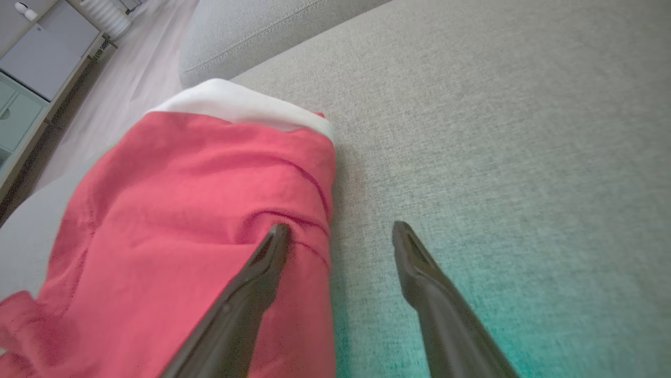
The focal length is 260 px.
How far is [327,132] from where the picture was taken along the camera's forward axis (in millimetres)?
136

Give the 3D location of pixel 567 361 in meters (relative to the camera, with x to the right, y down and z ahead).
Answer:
(0.080, 0.052, 0.084)

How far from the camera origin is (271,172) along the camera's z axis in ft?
0.37

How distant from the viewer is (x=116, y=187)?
13.5 centimetres

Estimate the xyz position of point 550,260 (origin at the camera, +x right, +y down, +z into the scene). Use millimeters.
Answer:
(83, 20, 98)

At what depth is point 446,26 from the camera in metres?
0.18

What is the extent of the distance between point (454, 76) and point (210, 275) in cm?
16.8

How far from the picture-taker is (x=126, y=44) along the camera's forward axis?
2.22m

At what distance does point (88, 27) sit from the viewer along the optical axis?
2.08 meters

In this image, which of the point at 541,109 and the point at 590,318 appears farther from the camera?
the point at 541,109

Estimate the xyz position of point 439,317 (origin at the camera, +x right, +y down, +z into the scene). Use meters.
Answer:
(0.027, 0.028, 0.067)

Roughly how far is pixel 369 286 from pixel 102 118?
2177mm

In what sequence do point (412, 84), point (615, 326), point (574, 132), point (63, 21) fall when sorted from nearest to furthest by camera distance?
1. point (615, 326)
2. point (574, 132)
3. point (412, 84)
4. point (63, 21)

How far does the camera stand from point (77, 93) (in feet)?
6.98

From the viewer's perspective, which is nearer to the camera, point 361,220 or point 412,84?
point 361,220

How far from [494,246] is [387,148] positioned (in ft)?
0.24

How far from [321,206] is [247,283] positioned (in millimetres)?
50

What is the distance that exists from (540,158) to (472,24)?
0.379ft

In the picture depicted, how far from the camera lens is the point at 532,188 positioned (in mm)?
110

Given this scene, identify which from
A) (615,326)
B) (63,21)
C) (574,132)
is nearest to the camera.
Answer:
(615,326)

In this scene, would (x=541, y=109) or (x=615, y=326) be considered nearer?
(x=615, y=326)

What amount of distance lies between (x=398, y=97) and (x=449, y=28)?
0.232 ft

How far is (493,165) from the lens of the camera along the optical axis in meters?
0.12
